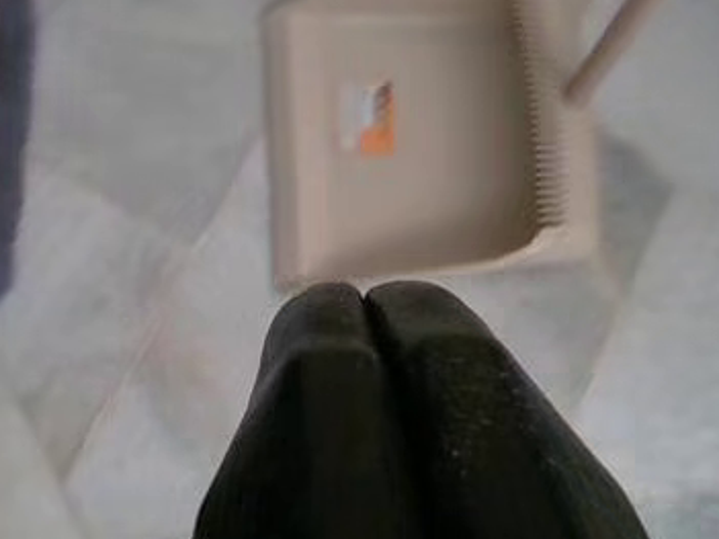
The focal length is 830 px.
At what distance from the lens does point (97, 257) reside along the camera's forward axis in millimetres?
668

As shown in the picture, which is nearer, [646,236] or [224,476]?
[224,476]

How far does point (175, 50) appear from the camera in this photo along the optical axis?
0.72 m

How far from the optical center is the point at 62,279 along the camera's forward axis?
0.66 m

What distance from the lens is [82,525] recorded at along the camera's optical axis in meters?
0.62

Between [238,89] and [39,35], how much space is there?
19.0 centimetres

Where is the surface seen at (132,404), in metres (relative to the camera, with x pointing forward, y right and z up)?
(0.644, -0.182, -0.109)

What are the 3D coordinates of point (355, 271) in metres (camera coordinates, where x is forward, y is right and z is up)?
(0.672, -0.005, -0.002)

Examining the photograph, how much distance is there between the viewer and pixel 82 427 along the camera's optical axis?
2.086 feet

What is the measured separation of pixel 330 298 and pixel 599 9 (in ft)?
2.48

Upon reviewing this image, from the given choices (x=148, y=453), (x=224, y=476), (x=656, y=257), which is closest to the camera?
(x=224, y=476)

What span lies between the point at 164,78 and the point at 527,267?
0.35 metres

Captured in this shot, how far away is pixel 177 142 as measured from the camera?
0.70 m

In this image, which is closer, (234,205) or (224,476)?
(224,476)

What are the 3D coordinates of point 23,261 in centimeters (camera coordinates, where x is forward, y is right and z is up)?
(66.0, -28.0, 0.6)

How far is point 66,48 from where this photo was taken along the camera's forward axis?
71.1cm

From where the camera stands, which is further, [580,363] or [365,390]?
[580,363]

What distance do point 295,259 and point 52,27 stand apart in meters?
0.31

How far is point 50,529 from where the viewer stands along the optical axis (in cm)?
61.5

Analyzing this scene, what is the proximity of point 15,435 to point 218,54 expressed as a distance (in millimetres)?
366

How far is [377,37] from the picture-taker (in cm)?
72.5

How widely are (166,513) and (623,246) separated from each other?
42.7cm

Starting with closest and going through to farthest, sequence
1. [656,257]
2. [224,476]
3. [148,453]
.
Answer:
[224,476] < [148,453] < [656,257]
